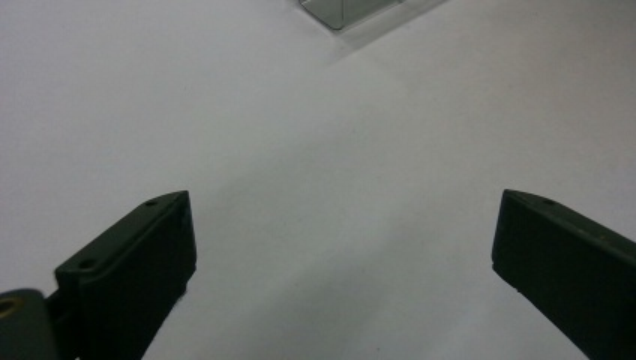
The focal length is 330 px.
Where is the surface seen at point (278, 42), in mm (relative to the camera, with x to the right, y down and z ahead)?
(-28, -97, 230)

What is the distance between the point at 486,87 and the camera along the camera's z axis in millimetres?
199

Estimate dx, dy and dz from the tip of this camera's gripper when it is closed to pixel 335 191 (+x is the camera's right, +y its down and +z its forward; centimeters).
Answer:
(-0.1, -0.2, 5.3)

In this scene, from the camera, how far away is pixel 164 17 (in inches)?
10.01

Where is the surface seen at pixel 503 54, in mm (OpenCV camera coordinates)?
(122, -83, 213)

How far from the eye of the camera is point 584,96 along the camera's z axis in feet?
0.628

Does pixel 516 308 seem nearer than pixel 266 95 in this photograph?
Yes

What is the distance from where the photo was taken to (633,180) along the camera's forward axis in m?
0.161

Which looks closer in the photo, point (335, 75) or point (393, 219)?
point (393, 219)

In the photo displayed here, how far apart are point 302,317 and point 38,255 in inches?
5.16

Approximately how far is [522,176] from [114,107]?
241 mm

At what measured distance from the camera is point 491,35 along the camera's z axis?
0.224m

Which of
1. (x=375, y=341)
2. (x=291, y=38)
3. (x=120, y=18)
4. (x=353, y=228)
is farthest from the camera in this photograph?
(x=120, y=18)

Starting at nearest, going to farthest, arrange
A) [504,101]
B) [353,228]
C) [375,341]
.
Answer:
[375,341] → [353,228] → [504,101]

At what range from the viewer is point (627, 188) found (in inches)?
6.27

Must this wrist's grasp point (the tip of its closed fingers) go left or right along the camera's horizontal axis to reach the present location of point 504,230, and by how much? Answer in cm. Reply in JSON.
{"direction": "right", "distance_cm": 4.2}

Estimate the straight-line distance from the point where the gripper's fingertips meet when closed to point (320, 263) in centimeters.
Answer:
4.6

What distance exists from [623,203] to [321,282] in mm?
150

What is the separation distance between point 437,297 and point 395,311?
19mm

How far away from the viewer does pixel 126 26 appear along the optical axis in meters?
0.250

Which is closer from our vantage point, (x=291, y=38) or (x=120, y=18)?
(x=291, y=38)

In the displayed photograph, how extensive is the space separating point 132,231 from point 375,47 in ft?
0.656

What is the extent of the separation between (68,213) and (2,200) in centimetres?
4.1

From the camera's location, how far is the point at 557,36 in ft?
0.722

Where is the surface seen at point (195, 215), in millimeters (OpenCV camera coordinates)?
(-61, 17, 163)

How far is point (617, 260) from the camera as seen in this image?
0.061 meters

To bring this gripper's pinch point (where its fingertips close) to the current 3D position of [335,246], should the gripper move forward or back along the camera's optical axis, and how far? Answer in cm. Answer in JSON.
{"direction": "forward", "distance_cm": 3.7}
